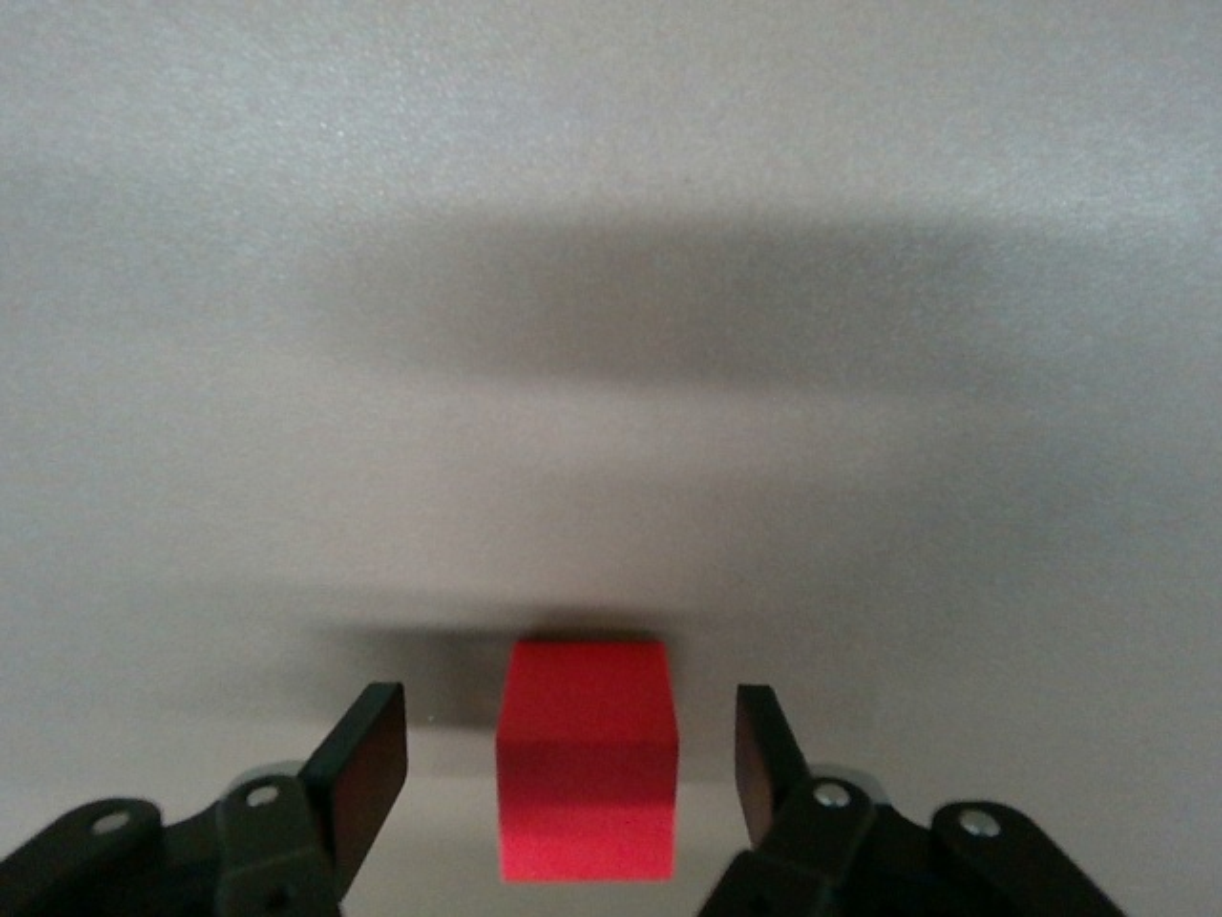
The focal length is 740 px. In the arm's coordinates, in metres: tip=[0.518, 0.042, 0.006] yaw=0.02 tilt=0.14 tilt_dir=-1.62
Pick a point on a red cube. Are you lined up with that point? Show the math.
Red cube: at (587, 765)
Where the gripper would land: (570, 746)
Error right in the image ≈ 0.005 m
Error up in the image ≈ 0.015 m, after correcting for the viewing angle (in raw pixels, the point is below the landing spot)
Image right, in the arm's axes = (cos(yaw), sin(yaw)) = (cos(0.02), sin(0.02)) = (1.000, 0.020)
Image up, in the arm's axes = (-sin(yaw), cos(yaw)) = (-0.020, 1.000)
Move = error right × image right + error up × image up = 0.005 × (1.000, 0.020) + 0.015 × (-0.020, 1.000) = (0.005, 0.015) m
New position = tip + move = (0.518, 0.042) + (0.005, 0.015) = (0.523, 0.057) m
Distance to move = √(0.005² + 0.015²) = 0.016 m
Lined up (within 0.02 m)? 0.016 < 0.02, so yes
